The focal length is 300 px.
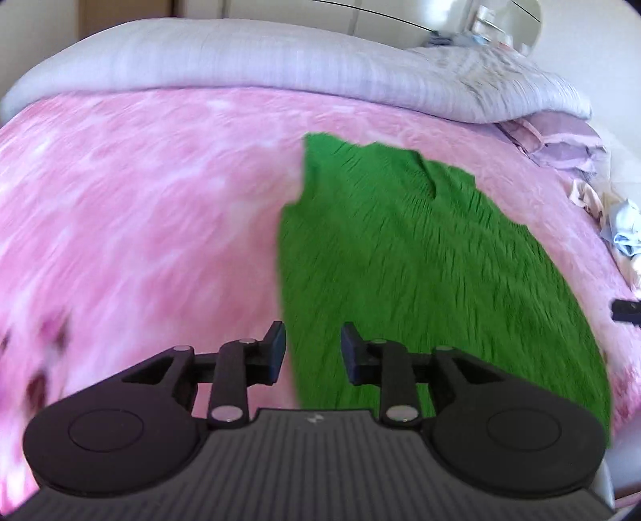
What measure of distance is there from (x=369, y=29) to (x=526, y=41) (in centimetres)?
106.5

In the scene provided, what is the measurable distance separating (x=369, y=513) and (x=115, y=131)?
0.53 m

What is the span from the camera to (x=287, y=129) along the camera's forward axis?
436mm

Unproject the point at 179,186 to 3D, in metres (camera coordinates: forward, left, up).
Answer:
(0.309, 0.152, 0.081)

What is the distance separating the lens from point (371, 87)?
595 mm

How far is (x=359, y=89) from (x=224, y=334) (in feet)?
1.99

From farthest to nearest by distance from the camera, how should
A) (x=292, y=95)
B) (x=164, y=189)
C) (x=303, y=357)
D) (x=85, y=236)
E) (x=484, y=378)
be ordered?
1. (x=292, y=95)
2. (x=164, y=189)
3. (x=85, y=236)
4. (x=303, y=357)
5. (x=484, y=378)

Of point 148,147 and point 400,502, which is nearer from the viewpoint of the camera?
point 400,502

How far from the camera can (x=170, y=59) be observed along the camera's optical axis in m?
0.49

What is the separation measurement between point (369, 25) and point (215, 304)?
2.09 meters

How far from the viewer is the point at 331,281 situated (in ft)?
0.80

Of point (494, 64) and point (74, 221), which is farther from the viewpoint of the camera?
point (494, 64)

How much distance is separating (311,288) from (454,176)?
1.064 ft

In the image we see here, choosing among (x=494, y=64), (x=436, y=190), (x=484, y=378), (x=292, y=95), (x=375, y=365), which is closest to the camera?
(x=484, y=378)

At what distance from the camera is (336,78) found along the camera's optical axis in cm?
57.5

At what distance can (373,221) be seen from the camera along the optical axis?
30.6 centimetres

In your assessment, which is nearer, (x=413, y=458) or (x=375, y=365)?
(x=413, y=458)

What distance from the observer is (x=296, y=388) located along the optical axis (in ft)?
0.59

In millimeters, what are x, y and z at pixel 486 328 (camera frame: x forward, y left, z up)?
(234, -154, -63)

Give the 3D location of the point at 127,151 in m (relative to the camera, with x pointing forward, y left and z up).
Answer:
(0.339, 0.259, 0.147)

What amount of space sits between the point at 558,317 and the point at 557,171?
71.1 cm

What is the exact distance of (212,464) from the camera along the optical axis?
0.04 m

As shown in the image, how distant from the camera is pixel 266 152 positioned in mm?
383
